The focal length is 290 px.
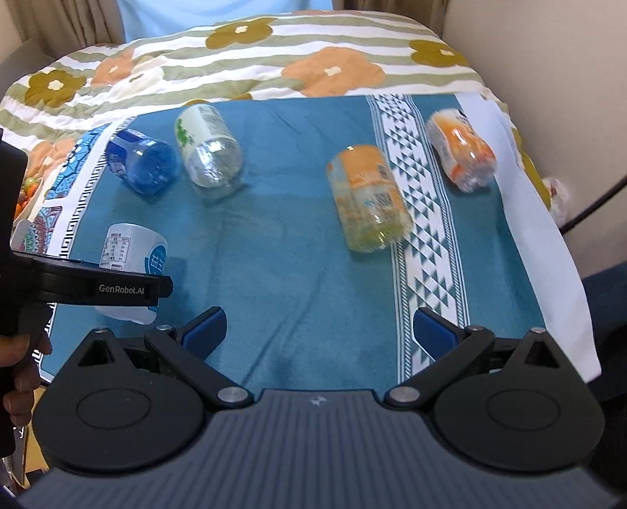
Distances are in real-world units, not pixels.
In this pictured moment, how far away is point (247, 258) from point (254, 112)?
0.225 metres

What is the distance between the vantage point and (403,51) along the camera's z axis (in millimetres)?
791

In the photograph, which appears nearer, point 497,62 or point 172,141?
point 172,141

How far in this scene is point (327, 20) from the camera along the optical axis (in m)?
0.888

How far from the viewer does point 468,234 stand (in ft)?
0.912

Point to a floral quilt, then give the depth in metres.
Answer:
(243,59), 0.785 metres

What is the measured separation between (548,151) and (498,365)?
882mm

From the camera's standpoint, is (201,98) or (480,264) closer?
(480,264)

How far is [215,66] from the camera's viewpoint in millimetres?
780

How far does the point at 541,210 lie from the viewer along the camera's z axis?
0.699 feet

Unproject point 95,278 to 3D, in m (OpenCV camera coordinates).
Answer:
(-0.131, 0.023, 0.136)

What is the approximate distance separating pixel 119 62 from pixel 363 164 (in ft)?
4.320

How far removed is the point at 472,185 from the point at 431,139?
0.075m

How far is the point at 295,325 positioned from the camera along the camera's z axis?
24.2cm

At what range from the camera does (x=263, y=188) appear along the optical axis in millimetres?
311

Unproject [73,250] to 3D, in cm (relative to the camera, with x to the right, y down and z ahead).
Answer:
(-31.9, 1.3, 28.5)

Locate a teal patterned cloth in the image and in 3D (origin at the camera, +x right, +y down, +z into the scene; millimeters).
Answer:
(294,255), at (-21, 14, 274)

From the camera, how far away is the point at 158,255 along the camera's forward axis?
222 millimetres

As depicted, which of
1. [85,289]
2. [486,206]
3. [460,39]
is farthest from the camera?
[460,39]
